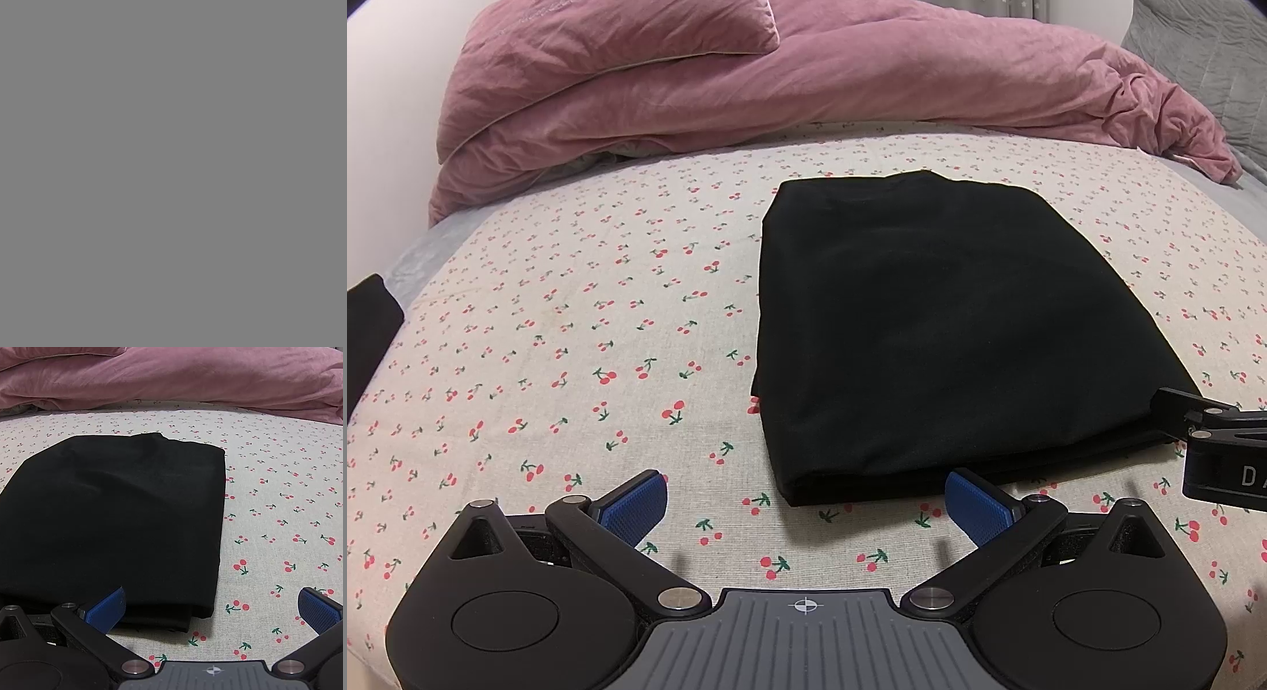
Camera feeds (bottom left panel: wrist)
Operator: how much further back is the pink duvet at pixel (194, 370) compared to the spot at pixel (9, 472)
a: 5.0 cm
b: 9.9 cm
c: 2.6 cm
d: 19.5 cm
Robot: d
Operator: Is the distance from the camera to the spot at pixel (315, 380) smaller than the distance from the camera to the spot at pixel (212, 450)?
a: No
b: Yes
Robot: a
Operator: How far is the spot at pixel (134, 364) away from the pink duvet at pixel (194, 370)?
a: 14.9 cm
b: 7.0 cm
Robot: a
Operator: Which sits closer to the camera, the spot at pixel (126, 398) or the spot at pixel (116, 458), in this frame?
a: the spot at pixel (116, 458)
b: the spot at pixel (126, 398)
Robot: a
Operator: From the camera, how far is the spot at pixel (134, 364)?
a: 56.7 cm
b: 99.6 cm
Robot: a
Operator: Tell me the distance between the camera and the spot at pixel (209, 383).
a: 58.6 cm
b: 27.5 cm
c: 6.1 cm
d: 12.9 cm
Robot: a
